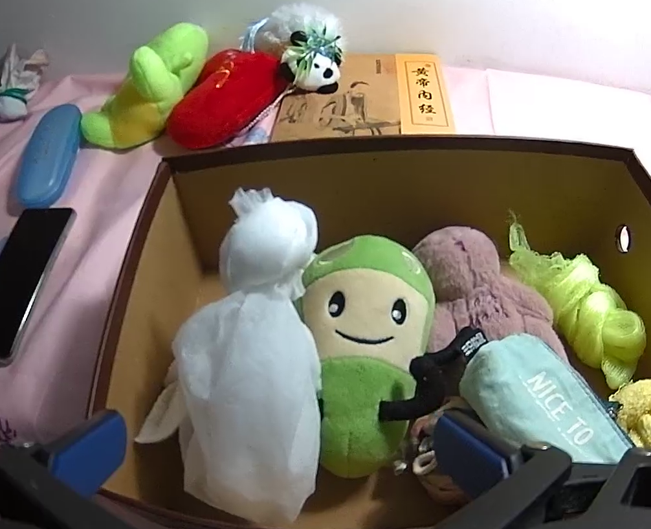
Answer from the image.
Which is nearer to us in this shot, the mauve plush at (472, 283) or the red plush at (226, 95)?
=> mauve plush
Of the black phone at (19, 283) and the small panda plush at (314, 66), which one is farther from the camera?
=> small panda plush
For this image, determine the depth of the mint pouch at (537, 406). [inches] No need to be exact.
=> 8
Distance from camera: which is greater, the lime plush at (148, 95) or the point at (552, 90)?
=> point at (552, 90)
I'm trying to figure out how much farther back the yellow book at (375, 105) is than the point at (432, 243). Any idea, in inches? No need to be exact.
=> 8
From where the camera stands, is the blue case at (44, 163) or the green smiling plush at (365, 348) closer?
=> green smiling plush
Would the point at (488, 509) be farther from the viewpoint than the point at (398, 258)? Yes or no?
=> No
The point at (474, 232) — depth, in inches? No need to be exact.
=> 12
